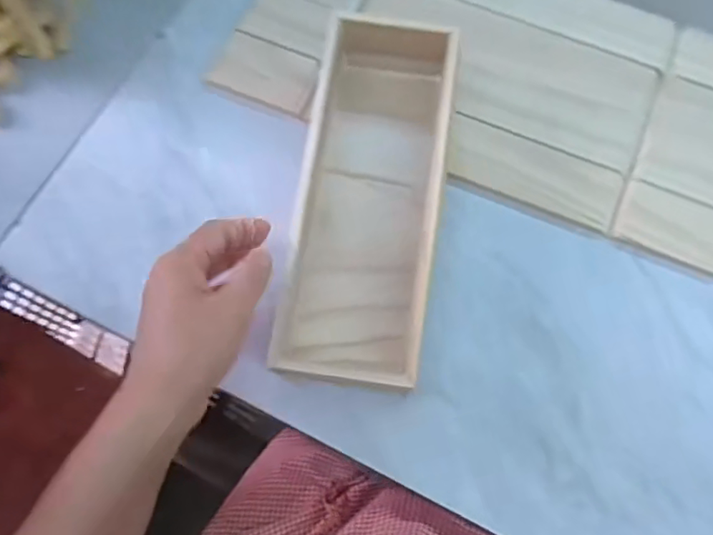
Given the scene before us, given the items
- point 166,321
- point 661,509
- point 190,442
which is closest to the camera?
point 166,321

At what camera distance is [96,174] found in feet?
1.603

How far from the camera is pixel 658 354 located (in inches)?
17.23

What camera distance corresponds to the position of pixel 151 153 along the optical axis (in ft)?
1.625

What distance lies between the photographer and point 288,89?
1.650 feet

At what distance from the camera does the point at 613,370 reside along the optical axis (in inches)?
16.95

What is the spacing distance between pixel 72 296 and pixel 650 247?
1.552 ft

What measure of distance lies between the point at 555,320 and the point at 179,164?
1.117 feet

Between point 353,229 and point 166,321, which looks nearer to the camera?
point 166,321

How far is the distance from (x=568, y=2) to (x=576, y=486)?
0.429 m

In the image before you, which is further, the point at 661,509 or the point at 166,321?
the point at 661,509

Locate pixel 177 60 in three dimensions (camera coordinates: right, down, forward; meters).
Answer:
(-0.161, -0.187, 0.526)

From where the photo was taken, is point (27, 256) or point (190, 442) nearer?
point (27, 256)

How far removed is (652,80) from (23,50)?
0.558 meters

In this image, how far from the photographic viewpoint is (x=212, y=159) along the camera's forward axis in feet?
1.617

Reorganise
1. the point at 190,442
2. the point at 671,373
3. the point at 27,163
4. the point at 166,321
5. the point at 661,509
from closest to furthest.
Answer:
1. the point at 166,321
2. the point at 661,509
3. the point at 671,373
4. the point at 27,163
5. the point at 190,442

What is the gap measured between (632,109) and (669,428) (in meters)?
0.276

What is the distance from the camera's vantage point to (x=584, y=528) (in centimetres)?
39.3

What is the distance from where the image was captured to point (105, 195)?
48.4 centimetres

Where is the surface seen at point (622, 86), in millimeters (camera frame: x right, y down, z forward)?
(240, -163, 510)

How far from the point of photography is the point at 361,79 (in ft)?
1.594

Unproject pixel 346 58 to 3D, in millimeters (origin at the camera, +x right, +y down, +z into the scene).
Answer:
(-8, -176, 486)

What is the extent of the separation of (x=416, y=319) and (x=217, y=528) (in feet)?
0.776
